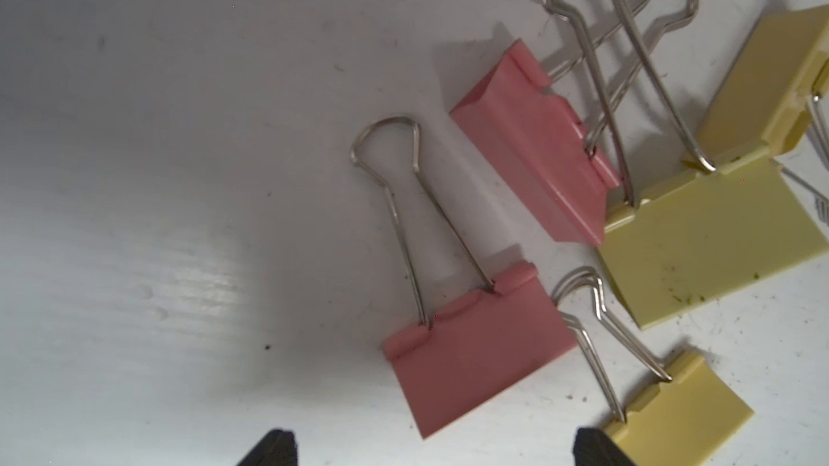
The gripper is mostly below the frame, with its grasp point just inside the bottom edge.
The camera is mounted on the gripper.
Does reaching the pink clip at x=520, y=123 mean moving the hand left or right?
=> right
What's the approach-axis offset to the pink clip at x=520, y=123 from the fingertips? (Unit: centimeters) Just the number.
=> 3.4
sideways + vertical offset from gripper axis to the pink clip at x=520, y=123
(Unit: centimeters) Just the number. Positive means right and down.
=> [2.1, -6.6]
